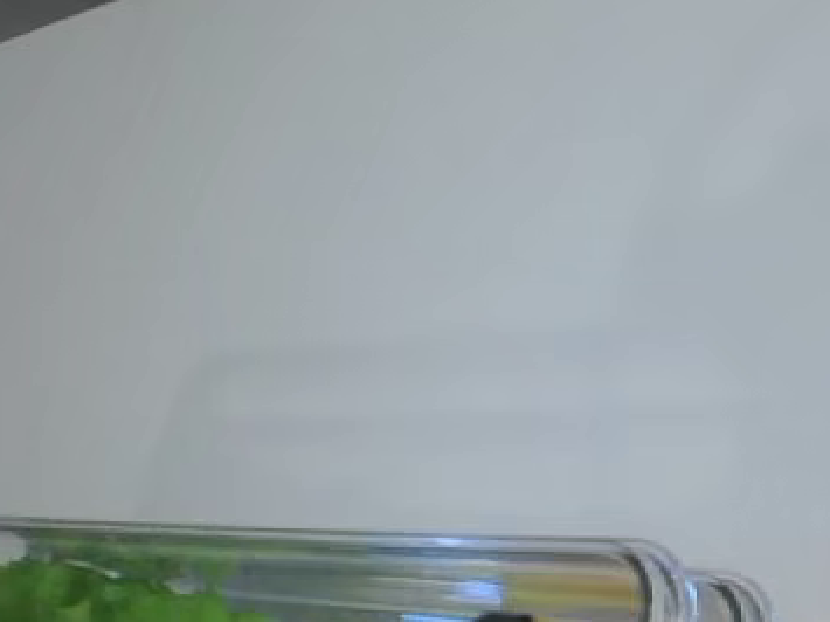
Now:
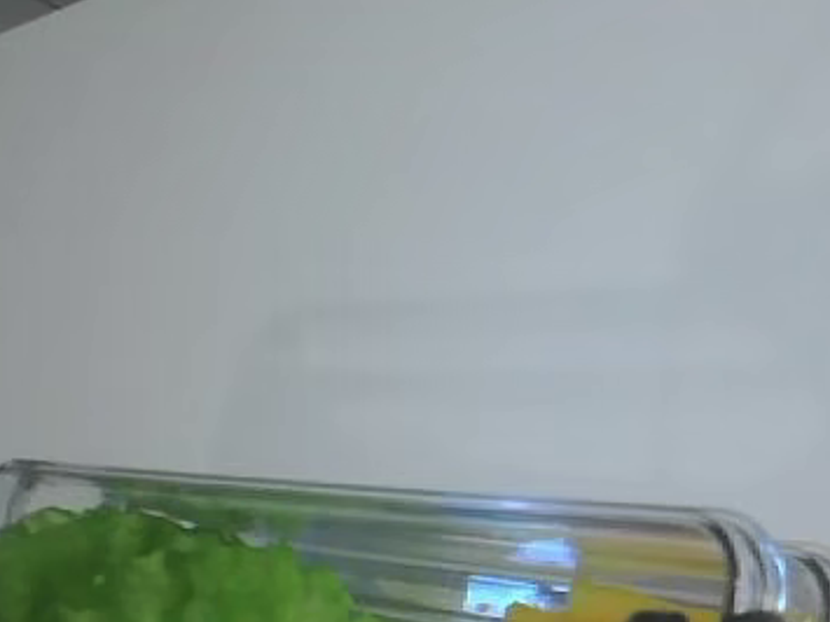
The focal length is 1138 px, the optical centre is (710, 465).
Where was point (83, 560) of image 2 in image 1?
[7, 612]
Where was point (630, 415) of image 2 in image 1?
[553, 454]
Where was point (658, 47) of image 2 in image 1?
[574, 102]
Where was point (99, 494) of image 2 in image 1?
[23, 546]
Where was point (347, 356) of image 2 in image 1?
[273, 404]
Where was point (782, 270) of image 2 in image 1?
[696, 312]
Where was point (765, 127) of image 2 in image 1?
[677, 177]
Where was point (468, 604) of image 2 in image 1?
out of view
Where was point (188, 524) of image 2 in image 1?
[113, 574]
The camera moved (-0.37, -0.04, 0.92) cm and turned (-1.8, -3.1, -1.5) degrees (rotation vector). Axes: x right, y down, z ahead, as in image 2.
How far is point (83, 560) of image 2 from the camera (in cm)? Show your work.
Match in image 1: (7, 612)
Lens distortion: too large to triangulate
Estimated depth ≈ 24.2 cm
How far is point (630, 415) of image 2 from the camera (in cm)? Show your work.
Match in image 1: (553, 454)
Lens distortion: small
Corrected for the turn = (553, 454) rotated by (1.8, 3.1, 1.5) degrees = (616, 415)
Disparity in x = 616 − 630 = -14 px
Pixels from centre = 616 − 710 = -94 px
Depth = (focal length × move right − pixels from centre × move ahead) ÷ disparity = (1138 × (-0.37) − (-94) × 0.92) ÷ (-14) = (-421.06 − (-86.48)) ÷ (-14) = -334.58 ÷ (-14) = 23.9 cm
